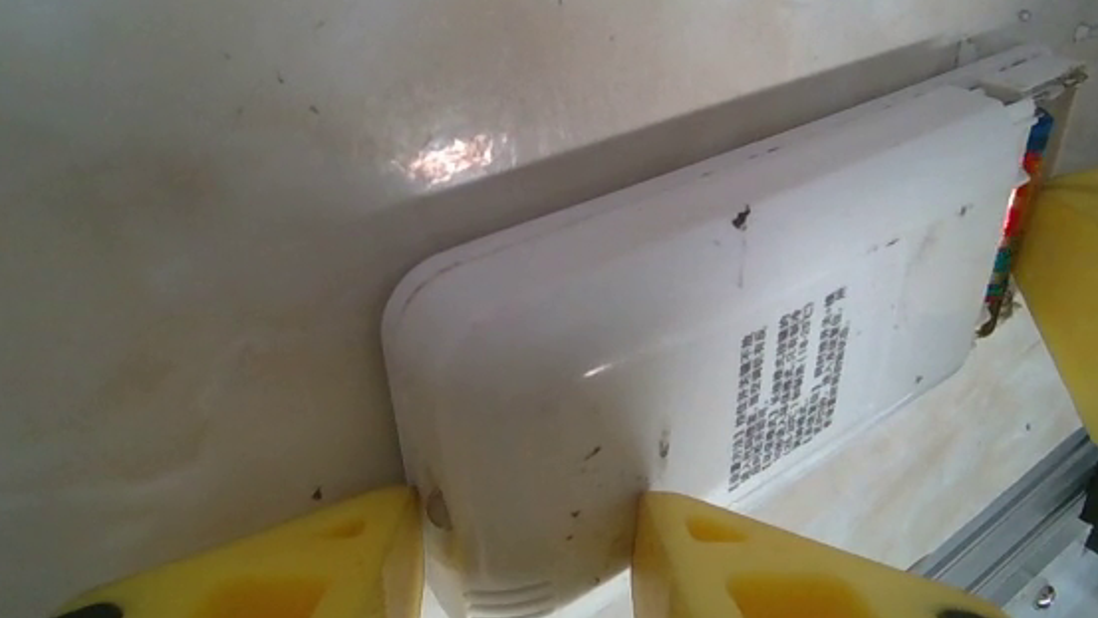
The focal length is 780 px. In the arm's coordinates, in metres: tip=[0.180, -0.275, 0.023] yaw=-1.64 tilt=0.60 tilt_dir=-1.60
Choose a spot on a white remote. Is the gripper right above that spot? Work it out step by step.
White remote: pixel (693, 356)
Spot straight below the gripper: (527, 528)
Gap right in the picture ≈ 0.015 m
Gap up in the picture ≈ 0.023 m
Picture right, in the arm's axes = (cos(yaw), sin(yaw)) = (cos(-1.64), sin(-1.64)) = (-0.069, -0.998)
Picture up, in the arm's axes = (-sin(yaw), cos(yaw)) = (0.998, -0.069)
Move = gap right × picture right + gap up × picture up = 0.015 × (-0.069, -0.998) + 0.023 × (0.998, -0.069) = (0.022, -0.017) m
Goal = tip + move = (0.180, -0.275) + (0.022, -0.017) = (0.202, -0.292) m
Distance to move = √(0.022² + (-0.017)²) = 0.028 m
Lined up (within 0.02 m)? 0.028 ≥ 0.02, so no
